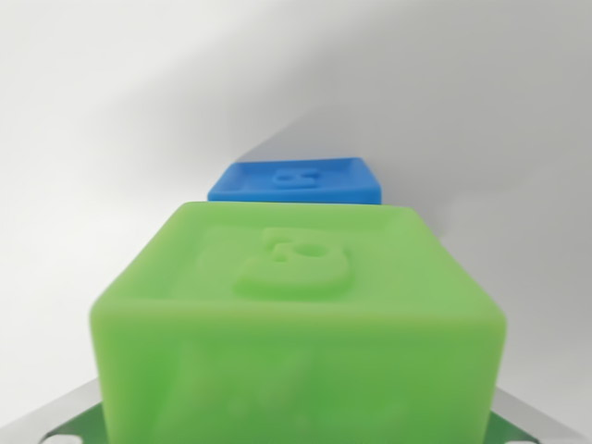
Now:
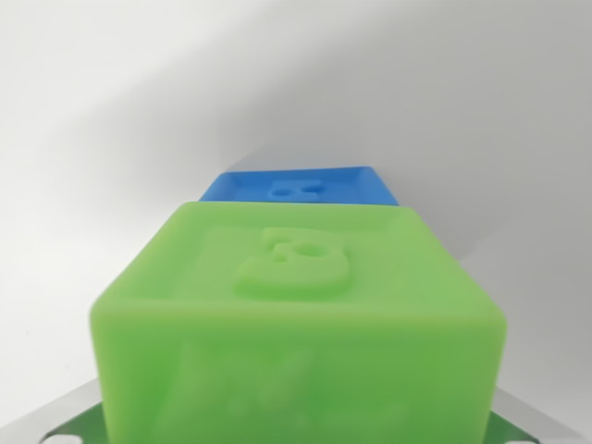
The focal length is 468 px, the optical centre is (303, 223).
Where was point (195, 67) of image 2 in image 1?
[210, 71]
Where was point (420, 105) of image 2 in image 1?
[403, 105]
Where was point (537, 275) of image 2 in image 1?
[506, 253]
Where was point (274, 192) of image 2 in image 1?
[277, 178]
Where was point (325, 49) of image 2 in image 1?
[321, 56]
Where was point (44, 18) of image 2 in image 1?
[82, 29]
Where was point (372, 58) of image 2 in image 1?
[361, 64]
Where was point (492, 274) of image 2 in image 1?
[467, 252]
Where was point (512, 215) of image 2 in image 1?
[484, 201]
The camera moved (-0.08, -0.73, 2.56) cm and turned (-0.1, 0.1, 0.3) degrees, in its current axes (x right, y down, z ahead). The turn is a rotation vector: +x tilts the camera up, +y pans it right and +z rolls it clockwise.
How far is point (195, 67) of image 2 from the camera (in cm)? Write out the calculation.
In image 1: (210, 71)
Lens distortion: small
With the camera's turn undone = (210, 71) rotated by (0.1, -0.1, -0.3) degrees = (208, 71)
Shift in x = 208 - 195 = 13 px
Pixels from centre = 208 - 303 = -95 px
Depth = (focal length * move right - pixels from centre * move ahead) / shift = (468 * (-0.08) - (-95) * 2.56) / 13 = (-37.44 - (-243.2)) / 13 = 205.76 / 13 = 15.8 cm
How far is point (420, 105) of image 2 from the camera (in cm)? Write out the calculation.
In image 1: (403, 105)
Lens distortion: small
With the camera's turn undone = (403, 105) rotated by (0.1, -0.1, -0.3) degrees = (402, 104)
Shift in x = 402 - 420 = -18 px
Pixels from centre = 402 - 303 = 99 px
Depth = (focal length * move right - pixels from centre * move ahead) / shift = (468 * (-0.08) - 99 * 2.56) / (-18) = (-37.44 - 253.44) / (-18) = -290.88 / (-18) = 16.2 cm
